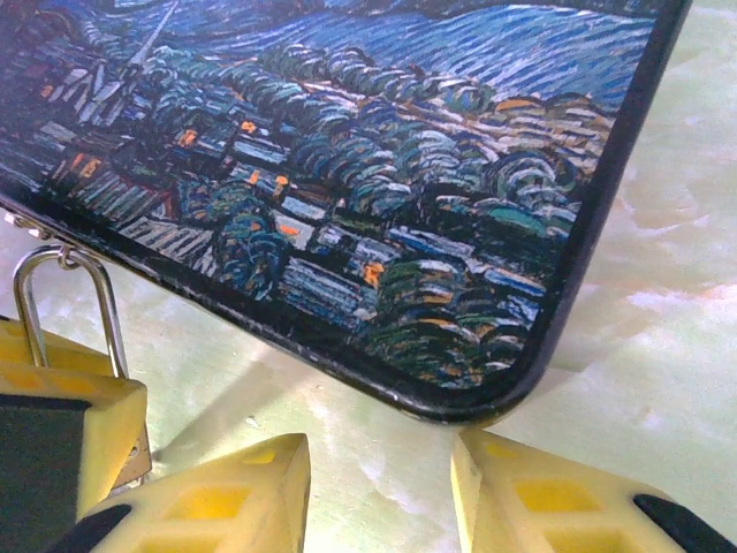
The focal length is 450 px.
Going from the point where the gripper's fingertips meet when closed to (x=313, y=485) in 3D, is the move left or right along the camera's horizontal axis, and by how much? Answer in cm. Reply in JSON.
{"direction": "left", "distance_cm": 2.0}

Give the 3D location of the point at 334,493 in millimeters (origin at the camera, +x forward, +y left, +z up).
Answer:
(140, 12, -68)

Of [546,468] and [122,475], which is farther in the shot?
[122,475]

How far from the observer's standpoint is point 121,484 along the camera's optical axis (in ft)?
0.47

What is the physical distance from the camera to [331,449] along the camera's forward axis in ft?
0.48

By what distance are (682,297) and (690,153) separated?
2.09 inches

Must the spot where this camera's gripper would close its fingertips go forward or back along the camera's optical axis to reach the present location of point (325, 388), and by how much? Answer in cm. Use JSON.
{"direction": "forward", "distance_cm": 6.0}

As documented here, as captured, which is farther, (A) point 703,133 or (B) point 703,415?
(A) point 703,133

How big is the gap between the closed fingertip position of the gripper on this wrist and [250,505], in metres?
0.04

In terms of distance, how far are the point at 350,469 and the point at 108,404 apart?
0.238 feet

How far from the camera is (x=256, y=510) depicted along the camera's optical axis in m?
0.06

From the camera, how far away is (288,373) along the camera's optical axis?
0.518 feet

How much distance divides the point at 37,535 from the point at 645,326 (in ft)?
0.56

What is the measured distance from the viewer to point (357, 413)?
0.484ft

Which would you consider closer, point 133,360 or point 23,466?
point 23,466

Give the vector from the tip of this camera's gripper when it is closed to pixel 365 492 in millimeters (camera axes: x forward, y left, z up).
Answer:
(45, 4, -30)

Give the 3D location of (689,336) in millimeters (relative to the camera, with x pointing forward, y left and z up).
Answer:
(132, -95, -18)

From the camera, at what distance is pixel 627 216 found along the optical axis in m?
0.15

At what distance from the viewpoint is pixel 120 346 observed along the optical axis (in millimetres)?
144

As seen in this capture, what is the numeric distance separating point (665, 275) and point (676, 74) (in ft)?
0.27

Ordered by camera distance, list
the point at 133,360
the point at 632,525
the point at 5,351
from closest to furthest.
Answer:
1. the point at 632,525
2. the point at 5,351
3. the point at 133,360

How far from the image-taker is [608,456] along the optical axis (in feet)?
0.41

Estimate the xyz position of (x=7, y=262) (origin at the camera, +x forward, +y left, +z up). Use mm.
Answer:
(211, 173, 7)

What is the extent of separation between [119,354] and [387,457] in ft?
0.30

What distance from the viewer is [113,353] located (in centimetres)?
14.3

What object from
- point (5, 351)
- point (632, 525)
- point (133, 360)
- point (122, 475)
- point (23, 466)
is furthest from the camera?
point (133, 360)

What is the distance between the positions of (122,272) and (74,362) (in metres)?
0.06
